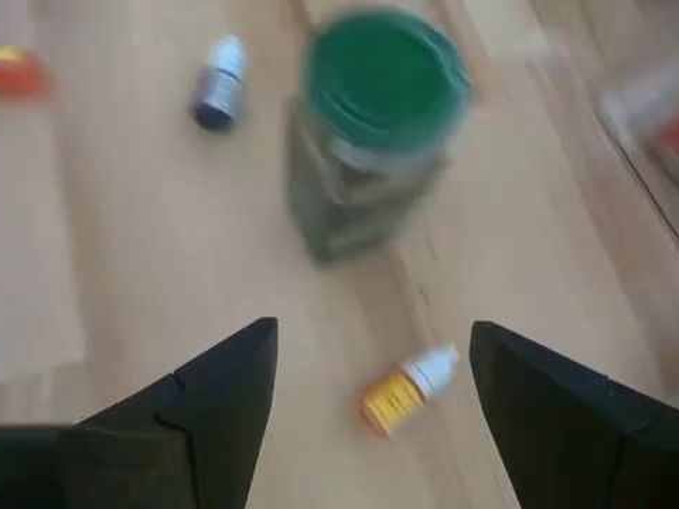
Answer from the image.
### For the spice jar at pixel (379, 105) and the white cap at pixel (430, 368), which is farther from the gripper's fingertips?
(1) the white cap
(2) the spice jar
(1)

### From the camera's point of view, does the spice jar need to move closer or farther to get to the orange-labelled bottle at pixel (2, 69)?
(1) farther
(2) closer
(1)

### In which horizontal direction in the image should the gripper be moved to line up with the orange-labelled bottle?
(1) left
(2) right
(1)

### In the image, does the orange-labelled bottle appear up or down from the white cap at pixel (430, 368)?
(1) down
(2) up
(2)

